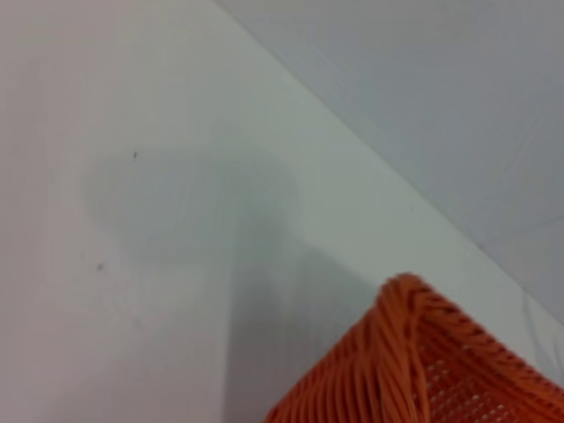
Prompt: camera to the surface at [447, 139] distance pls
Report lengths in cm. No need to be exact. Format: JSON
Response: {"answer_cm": 48}

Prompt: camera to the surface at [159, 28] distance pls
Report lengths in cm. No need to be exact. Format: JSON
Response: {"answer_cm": 32}

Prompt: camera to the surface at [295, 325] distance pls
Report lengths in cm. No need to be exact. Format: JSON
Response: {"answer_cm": 31}

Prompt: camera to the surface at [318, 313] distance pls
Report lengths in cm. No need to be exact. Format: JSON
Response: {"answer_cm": 33}

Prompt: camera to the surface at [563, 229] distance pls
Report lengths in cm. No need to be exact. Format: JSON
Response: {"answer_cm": 57}

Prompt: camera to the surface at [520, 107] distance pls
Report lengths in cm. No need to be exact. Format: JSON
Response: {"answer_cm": 45}

